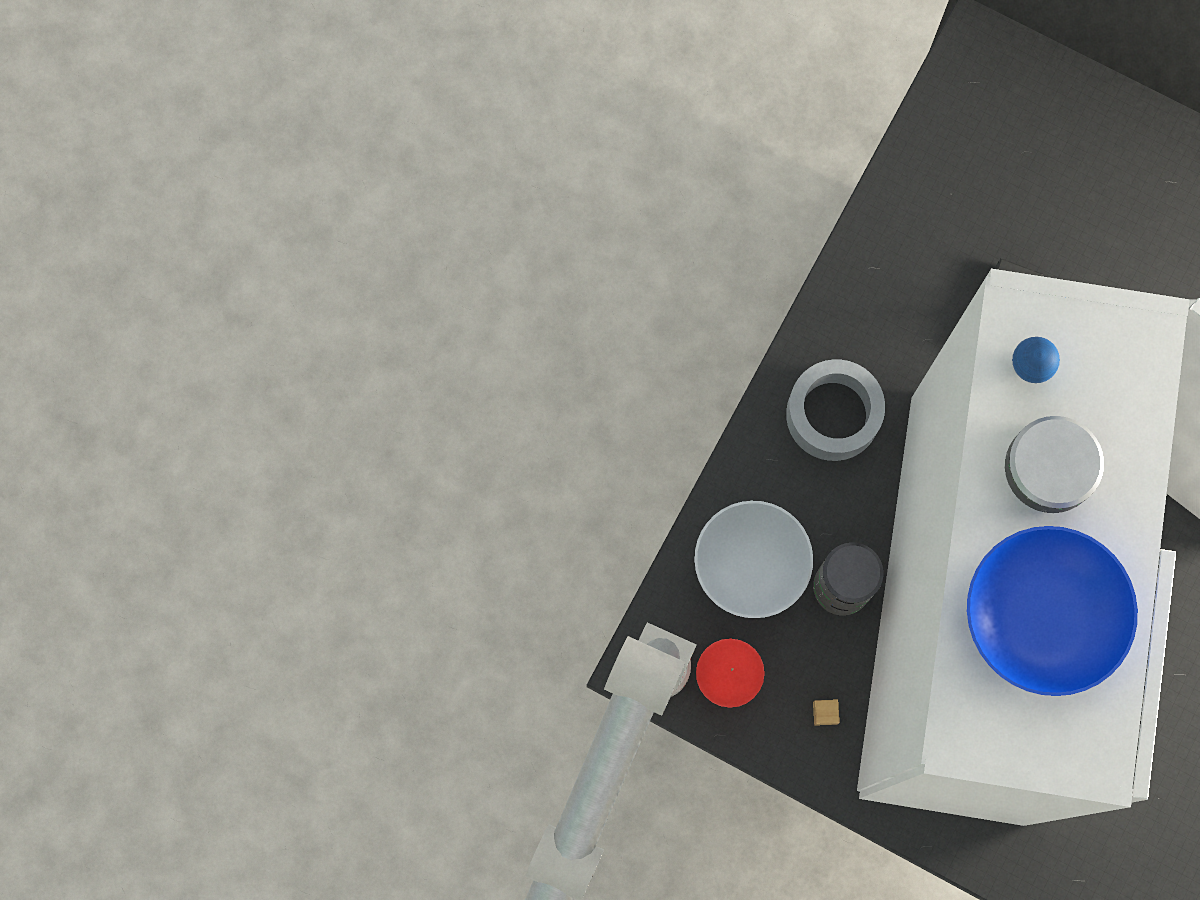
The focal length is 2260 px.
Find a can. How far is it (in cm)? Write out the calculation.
Location: (1054, 464)
Edges: (1019, 499), (1088, 430)
Apparent size = √((1088 - 1019)² + (499 - 430)²) = 98 px
Physical size ≈ 8.9 cm
Distance = focal length · physical size / apparent size = 2260 · 8.9 / 98 = 205.2 cm
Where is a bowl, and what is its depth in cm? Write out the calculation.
Location: (753, 559)
Edges: (695, 559), (812, 559)
Apparent size = 812 - 695 = 117 px
Physical size ≈ 13.2 cm
Distance = focal length · physical size / apparent size = 2260 · 13.2 / 117 = 255.0 cm
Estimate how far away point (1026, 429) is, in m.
2.041
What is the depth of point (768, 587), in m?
2.566
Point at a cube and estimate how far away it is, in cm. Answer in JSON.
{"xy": [826, 712], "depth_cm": 251.7}
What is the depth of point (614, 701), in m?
2.073
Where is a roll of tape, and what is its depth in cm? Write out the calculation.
Location: (850, 379)
Edges: (812, 455), (857, 365)
Apparent size = √((857 - 812)² + (455 - 365)²) = 101 px
Physical size ≈ 11.6 cm
Distance = focal length · physical size / apparent size = 2260 · 11.6 / 101 = 259.6 cm
